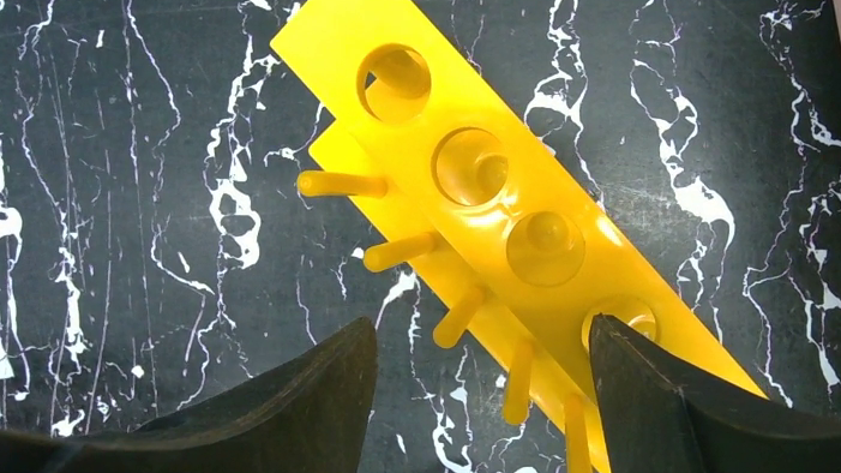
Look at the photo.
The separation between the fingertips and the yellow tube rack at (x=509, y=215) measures three centimetres.
